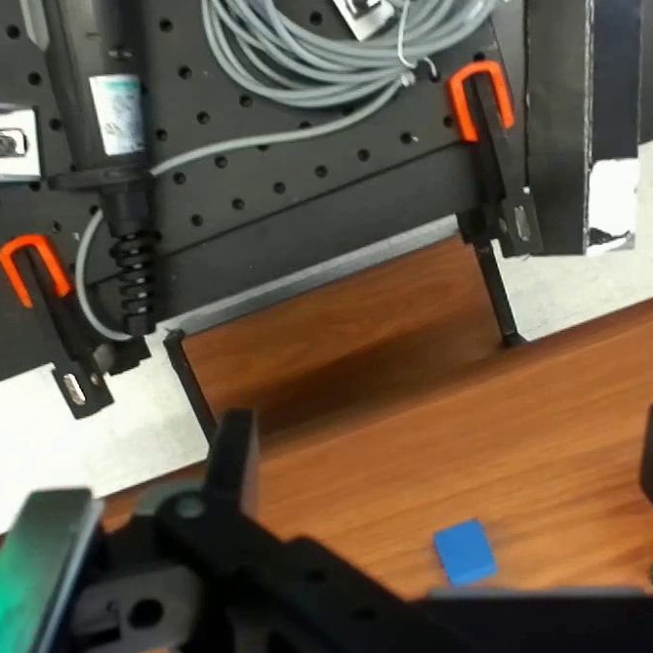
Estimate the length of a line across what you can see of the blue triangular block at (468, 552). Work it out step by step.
Physical size ≈ 3.3 cm
Edges: (439, 564), (490, 544)
Size in the image = sqrt((490 - 439)^2 + (564 - 544)^2) = 55 px
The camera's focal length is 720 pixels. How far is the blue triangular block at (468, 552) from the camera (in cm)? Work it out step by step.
Depth = focal length * physical size / size in the image = 720 * 3.3 / 55 = 43.2 cm
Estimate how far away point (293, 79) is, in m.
0.393
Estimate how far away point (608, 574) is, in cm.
45.6
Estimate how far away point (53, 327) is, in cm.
40.7
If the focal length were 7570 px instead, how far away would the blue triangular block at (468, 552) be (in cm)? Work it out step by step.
Depth = focal length * physical size / size in the image = 7570 * 3.3 / 55 = 454.2 cm
